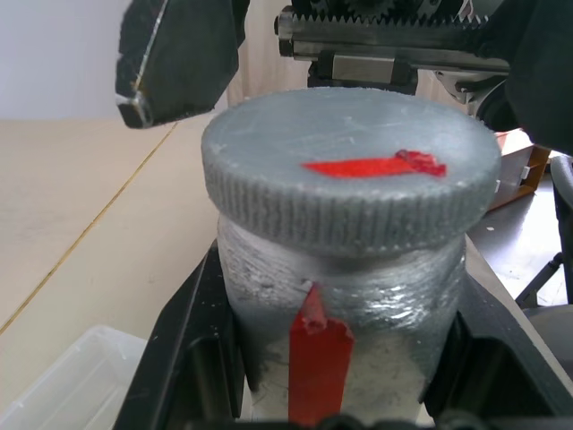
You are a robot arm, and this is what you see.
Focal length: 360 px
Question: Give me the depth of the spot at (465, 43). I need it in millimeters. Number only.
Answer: 88

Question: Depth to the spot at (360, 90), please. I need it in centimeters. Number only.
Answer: 7.5

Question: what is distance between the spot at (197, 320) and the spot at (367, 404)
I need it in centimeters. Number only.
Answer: 3.4

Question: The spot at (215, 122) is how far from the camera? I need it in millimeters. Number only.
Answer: 62

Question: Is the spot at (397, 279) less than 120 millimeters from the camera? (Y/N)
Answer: Y

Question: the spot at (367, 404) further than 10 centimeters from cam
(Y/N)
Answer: N

